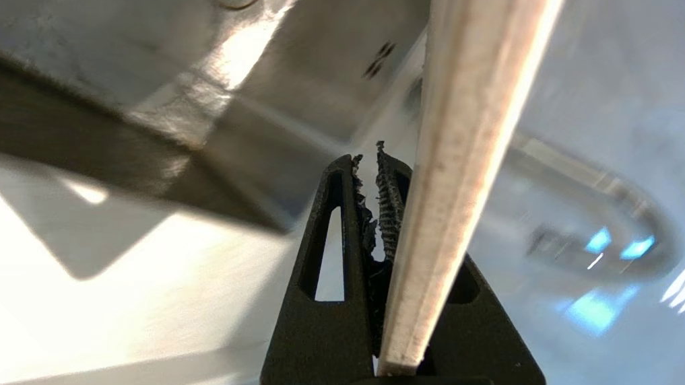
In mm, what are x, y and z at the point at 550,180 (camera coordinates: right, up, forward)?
(242, 15, 511)

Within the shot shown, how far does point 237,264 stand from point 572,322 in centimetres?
38.5

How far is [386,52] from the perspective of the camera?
1.860ft

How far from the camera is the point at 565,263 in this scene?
519 millimetres

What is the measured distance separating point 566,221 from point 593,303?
0.320 ft

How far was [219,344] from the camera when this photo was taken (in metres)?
0.510

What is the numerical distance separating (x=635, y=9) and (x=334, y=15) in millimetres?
359

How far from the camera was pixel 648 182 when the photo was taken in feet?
1.680

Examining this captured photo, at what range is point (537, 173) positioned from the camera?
0.517 m

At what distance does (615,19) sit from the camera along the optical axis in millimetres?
503

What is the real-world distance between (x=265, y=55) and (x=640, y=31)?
46.8 centimetres

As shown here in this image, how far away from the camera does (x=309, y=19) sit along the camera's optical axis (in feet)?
1.964

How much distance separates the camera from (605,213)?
19.65 inches

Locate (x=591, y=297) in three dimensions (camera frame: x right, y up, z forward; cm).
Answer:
(28.7, -12.1, 50.9)

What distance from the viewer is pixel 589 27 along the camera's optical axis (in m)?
0.505

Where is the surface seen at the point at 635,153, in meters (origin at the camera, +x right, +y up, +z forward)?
(0.345, 0.046, 0.519)

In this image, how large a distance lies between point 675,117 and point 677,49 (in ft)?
0.266

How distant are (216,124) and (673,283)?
0.581m
